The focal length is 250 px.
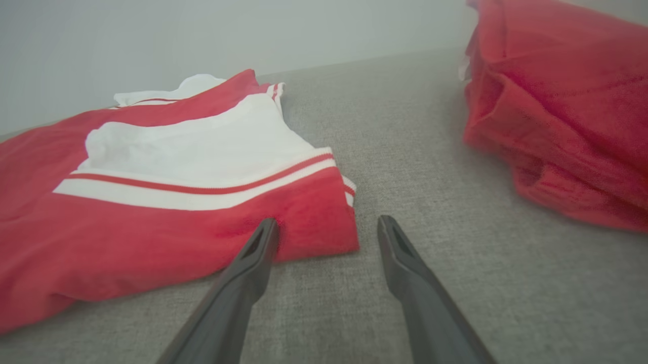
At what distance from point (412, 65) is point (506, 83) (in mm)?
163

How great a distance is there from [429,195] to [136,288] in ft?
0.450

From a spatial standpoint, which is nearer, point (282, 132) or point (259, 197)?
point (259, 197)

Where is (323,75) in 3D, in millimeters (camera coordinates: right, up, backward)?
(0, 130, -259)

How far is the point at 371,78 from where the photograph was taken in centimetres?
22.9

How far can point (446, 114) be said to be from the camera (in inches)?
6.50

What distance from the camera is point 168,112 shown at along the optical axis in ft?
0.691

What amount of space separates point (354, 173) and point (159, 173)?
10.8cm

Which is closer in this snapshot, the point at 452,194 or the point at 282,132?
the point at 452,194

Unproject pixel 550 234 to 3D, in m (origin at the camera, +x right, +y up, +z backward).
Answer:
(0.094, -0.014, -0.101)

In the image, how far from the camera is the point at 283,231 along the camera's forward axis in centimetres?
10.6

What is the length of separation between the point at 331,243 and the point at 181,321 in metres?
0.066

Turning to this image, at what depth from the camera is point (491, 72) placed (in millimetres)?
101

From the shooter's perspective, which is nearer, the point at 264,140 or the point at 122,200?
the point at 122,200

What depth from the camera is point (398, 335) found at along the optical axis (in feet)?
0.275

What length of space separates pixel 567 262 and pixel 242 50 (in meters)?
0.529

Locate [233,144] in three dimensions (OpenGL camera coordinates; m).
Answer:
(-0.058, 0.036, -0.160)

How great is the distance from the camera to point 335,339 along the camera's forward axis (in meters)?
0.086

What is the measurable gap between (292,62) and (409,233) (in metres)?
0.460

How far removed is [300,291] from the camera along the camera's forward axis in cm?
9.8

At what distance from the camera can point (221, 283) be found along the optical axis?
7.4 cm
